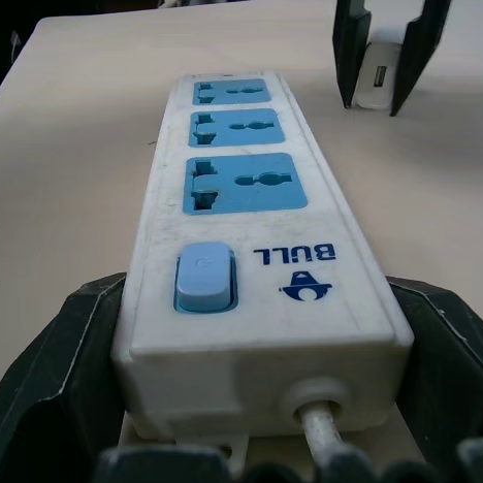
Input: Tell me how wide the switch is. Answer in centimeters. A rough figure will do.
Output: 1 cm.
